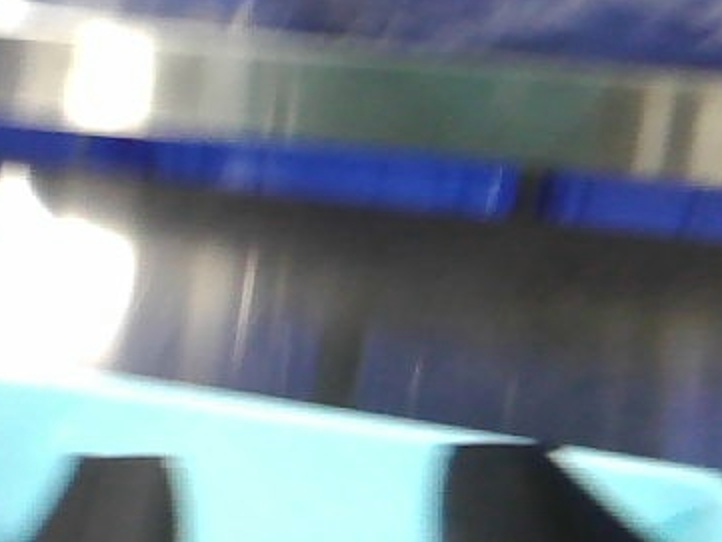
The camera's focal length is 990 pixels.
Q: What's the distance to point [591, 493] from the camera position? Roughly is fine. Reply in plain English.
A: The camera is separated from point [591, 493] by 4 in.
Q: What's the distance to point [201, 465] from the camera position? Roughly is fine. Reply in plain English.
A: The camera is separated from point [201, 465] by 13 in.
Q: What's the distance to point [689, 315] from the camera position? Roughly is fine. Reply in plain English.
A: The camera is separated from point [689, 315] by 20 in.
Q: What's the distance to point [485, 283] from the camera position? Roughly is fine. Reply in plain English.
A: The camera is separated from point [485, 283] by 20 in.
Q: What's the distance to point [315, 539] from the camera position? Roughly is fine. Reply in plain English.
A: The camera is separated from point [315, 539] by 13 in.
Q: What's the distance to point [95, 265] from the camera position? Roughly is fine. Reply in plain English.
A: The camera is separated from point [95, 265] by 20 in.
